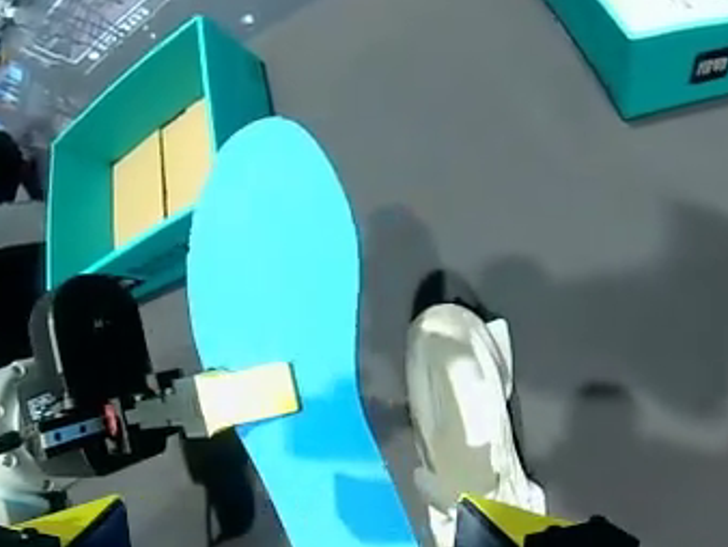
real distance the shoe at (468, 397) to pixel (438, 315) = 2.8 in
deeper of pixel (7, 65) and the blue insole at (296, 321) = pixel (7, 65)
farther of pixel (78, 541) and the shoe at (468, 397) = the shoe at (468, 397)
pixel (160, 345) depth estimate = 24.8 in
